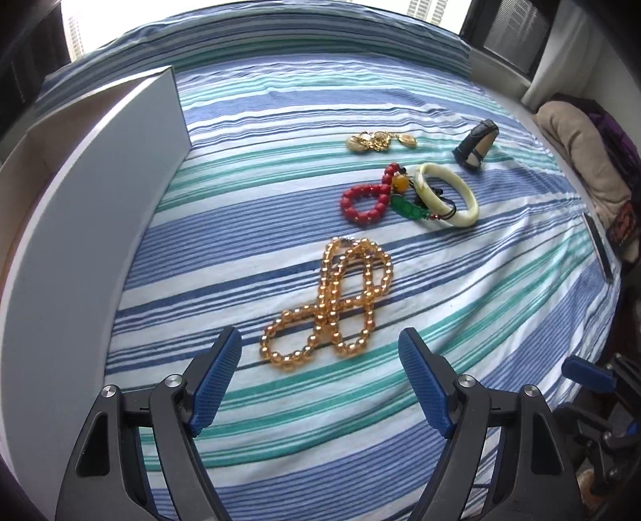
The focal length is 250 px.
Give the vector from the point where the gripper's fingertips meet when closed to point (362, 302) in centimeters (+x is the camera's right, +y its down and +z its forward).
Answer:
(2.9, -1.1, 2.8)

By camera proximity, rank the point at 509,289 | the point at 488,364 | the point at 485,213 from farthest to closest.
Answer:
the point at 485,213, the point at 509,289, the point at 488,364

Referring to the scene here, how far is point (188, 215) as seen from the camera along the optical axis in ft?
0.599

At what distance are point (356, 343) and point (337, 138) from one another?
0.682ft

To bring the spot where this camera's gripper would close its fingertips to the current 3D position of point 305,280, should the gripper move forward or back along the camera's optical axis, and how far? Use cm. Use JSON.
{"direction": "forward", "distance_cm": 3.9}

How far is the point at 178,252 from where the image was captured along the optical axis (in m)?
0.167

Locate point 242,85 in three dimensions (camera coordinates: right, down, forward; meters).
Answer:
(-0.115, -0.274, 0.291)

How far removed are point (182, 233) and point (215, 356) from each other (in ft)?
0.414

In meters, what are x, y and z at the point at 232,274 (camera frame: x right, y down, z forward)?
(-0.059, 0.006, 0.165)

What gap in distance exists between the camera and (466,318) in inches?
6.54

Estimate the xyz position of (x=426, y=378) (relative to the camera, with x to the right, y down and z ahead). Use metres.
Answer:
(0.041, 0.042, 0.080)

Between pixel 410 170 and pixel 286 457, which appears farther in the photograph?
pixel 410 170

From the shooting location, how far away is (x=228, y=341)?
0.100 meters

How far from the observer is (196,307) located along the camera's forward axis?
0.499 feet

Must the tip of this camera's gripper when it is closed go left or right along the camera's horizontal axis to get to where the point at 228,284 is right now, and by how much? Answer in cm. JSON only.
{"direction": "left", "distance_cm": 6.1}

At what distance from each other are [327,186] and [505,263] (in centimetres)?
19.1

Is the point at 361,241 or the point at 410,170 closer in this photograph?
the point at 361,241

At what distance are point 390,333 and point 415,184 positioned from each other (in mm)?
134

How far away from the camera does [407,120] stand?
27.6cm

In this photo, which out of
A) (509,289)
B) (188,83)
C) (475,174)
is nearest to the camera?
(509,289)

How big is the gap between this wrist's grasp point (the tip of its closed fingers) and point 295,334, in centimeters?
2.8

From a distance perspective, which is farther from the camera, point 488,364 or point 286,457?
point 488,364

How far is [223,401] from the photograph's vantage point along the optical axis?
128 mm

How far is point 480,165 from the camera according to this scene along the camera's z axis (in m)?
0.256

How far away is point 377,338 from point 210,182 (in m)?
0.189

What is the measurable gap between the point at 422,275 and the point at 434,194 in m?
0.074

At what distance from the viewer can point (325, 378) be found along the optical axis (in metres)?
0.142
